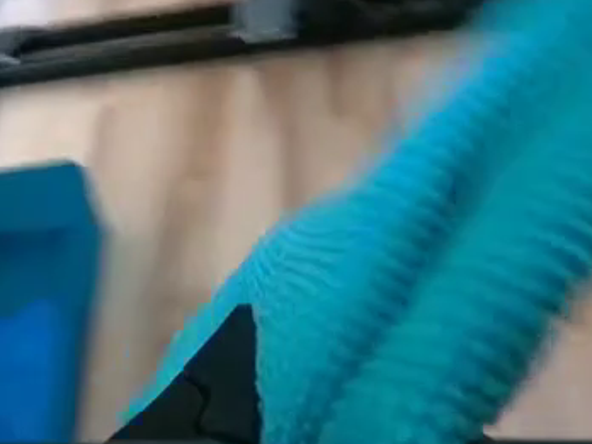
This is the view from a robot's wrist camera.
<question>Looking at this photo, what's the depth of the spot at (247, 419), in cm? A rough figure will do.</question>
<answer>I'd say 6 cm.</answer>
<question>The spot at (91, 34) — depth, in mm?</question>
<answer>Close to 574 mm.</answer>
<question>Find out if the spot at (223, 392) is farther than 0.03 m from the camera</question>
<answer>Yes.</answer>
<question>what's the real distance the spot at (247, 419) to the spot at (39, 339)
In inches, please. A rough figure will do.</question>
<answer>It's about 14 in.</answer>
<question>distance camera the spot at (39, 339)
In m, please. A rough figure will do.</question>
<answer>Close to 0.37 m.</answer>
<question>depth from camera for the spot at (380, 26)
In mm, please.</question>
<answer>I'd estimate 527 mm.</answer>
